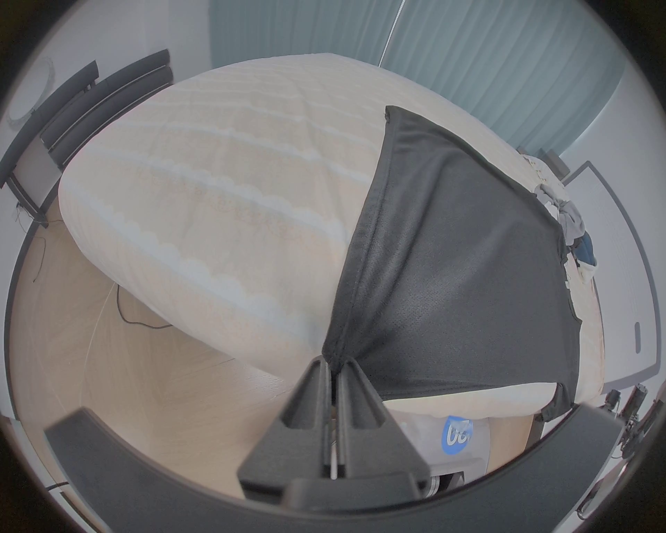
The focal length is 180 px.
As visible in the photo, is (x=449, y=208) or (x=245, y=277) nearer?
(x=245, y=277)

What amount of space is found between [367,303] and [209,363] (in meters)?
0.527

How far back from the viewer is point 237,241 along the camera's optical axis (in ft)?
0.395

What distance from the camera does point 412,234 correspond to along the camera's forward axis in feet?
0.500

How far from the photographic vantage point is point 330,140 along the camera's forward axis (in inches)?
7.57

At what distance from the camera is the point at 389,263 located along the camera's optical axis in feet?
0.446

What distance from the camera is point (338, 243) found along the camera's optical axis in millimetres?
136

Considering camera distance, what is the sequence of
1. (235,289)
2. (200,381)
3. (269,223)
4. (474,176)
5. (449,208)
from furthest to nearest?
(200,381)
(474,176)
(449,208)
(269,223)
(235,289)

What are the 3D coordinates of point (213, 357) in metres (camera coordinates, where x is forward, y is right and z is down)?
(0.416, -0.334, 0.257)

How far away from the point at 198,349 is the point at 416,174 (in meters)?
0.636

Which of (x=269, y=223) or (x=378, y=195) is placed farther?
(x=378, y=195)

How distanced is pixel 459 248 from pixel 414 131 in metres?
0.214

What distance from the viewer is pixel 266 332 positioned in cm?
10.6

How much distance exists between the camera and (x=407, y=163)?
19.4 cm

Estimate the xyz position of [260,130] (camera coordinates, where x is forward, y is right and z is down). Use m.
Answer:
(0.176, -0.087, -0.164)

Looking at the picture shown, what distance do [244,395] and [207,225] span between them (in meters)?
0.531

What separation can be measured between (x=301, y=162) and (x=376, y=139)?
0.128 m

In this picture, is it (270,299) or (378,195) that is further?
(378,195)

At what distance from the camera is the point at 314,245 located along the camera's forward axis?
132 mm

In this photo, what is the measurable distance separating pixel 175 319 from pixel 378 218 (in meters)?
0.183

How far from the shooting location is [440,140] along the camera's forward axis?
247 millimetres

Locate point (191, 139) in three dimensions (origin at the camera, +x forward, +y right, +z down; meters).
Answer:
(0.151, -0.168, -0.151)

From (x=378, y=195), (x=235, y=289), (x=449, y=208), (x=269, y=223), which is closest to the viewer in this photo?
(x=235, y=289)
